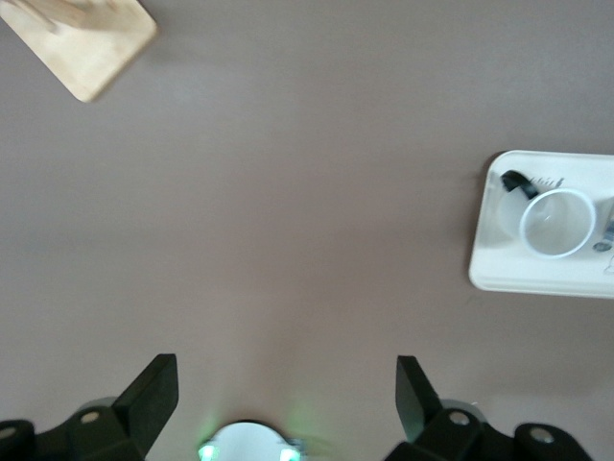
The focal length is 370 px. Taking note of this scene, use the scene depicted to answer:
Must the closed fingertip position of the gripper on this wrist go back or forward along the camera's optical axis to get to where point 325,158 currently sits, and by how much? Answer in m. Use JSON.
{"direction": "forward", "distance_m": 0.391}

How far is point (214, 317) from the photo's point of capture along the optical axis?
64.2 centimetres

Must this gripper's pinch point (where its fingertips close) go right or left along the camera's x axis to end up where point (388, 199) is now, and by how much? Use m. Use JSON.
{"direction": "right", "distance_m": 0.129}

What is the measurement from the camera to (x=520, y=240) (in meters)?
0.57

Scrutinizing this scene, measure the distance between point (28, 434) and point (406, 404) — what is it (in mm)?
116

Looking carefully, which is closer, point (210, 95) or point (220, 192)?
point (210, 95)

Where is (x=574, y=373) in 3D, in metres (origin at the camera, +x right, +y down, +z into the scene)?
(0.462, 0.242, 0.645)

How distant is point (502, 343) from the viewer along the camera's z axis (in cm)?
63.4

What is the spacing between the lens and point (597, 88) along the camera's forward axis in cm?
51.2

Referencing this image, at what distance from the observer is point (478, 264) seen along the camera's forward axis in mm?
587

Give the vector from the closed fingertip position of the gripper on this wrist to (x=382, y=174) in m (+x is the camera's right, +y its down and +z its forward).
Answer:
(0.119, -0.153, 0.395)

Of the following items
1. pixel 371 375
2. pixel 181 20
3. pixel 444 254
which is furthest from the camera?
pixel 371 375

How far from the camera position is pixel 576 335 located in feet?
2.04

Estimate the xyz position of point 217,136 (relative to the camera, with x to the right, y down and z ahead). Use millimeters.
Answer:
(-138, -145, 553)

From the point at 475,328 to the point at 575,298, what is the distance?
0.543 feet

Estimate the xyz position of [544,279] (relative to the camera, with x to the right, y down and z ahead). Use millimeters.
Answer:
(376, 71, 591)

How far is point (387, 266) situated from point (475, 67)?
0.31 meters

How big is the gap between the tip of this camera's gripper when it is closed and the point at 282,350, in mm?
513

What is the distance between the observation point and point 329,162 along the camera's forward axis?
55.7 centimetres

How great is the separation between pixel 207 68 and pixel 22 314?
1.783 ft

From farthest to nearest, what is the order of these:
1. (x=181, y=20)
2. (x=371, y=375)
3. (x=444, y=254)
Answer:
(x=371, y=375) → (x=444, y=254) → (x=181, y=20)

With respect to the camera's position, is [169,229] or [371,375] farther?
[371,375]

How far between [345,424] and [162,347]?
36.8 cm

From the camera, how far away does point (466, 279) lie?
1.976 ft

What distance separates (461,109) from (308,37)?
0.24m

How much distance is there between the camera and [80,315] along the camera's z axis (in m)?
0.65

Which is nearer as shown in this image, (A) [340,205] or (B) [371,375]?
(A) [340,205]
